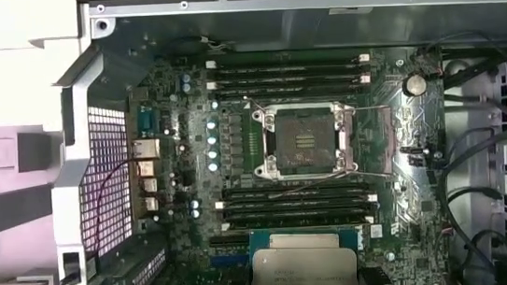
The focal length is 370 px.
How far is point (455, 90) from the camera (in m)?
0.392
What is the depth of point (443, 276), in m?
0.378
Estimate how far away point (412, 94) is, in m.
0.372
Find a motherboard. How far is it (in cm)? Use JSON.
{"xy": [312, 140], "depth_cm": 37.0}
